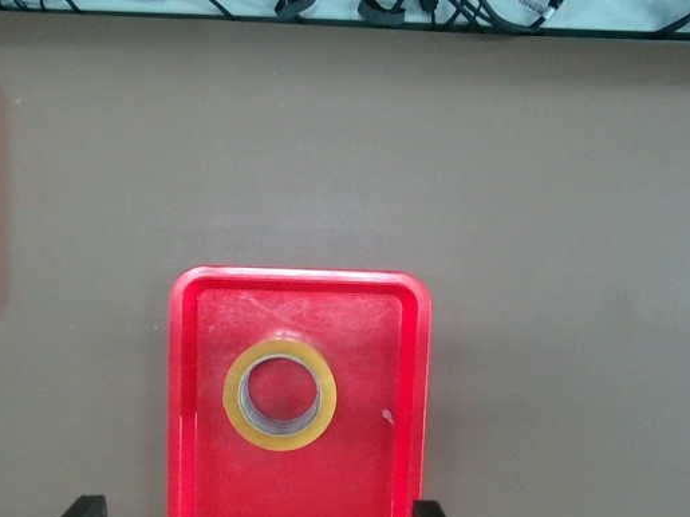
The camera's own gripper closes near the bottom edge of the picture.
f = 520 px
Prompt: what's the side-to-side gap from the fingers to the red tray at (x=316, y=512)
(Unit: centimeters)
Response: Roughly 3.5 centimeters right for the red tray at (x=316, y=512).

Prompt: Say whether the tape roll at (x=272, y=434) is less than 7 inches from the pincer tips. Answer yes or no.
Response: no

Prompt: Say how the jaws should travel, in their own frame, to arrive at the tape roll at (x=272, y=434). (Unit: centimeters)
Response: The TCP reaches the tape roll at (x=272, y=434) after a tool-frame translation of 1.1 centimeters left, 9.1 centimeters down and 34.5 centimeters forward.

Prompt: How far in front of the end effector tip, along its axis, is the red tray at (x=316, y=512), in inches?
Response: 15.2 inches or so.

